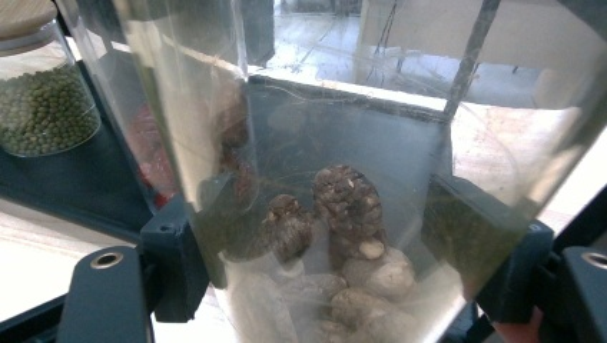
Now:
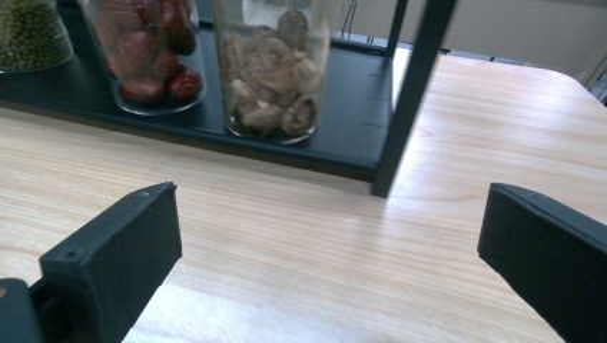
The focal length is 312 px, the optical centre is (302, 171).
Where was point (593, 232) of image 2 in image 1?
on the gripper
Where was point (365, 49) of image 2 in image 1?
[420, 110]
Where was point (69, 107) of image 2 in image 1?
[88, 215]
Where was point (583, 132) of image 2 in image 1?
out of view
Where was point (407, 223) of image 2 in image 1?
out of view
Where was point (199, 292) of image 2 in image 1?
out of view
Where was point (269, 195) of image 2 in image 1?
out of view
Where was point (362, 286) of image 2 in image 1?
out of view
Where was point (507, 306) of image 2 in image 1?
out of view
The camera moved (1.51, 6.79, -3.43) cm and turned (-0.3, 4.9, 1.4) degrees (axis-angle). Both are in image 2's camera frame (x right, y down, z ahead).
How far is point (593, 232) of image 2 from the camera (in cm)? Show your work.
Match in image 1: it moves with the camera, so can't triangulate
Depth ≈ 6.4 cm
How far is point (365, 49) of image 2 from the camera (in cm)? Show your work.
Match in image 1: (420, 110)
Lens distortion: small
Corrected for the turn = (420, 110) rotated by (0.3, -4.9, -1.4) degrees = (389, 108)
Shift in y = 108 - 49 = 59 px
Pixels from centre = 108 - 171 = -63 px
Depth = (focal length × move down - pixels from centre × move ahead) / shift = (312 × 6.79 - (-63) × (-3.43)) / 59 = (2118.48 - 216.09) / 59 = 1902.39 / 59 = 32.2 cm
